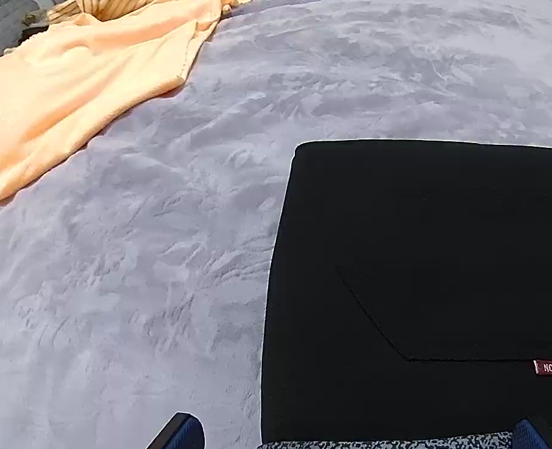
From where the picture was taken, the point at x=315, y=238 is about 7.0 inches away.
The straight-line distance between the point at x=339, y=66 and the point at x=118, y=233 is 11.1 inches.
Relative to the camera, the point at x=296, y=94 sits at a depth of 14.3 inches.
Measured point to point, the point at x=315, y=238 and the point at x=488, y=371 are 3.9 inches apart.
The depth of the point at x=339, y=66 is 15.2 inches.
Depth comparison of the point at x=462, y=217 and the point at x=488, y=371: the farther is the point at x=462, y=217.
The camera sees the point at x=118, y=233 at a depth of 11.7 inches.
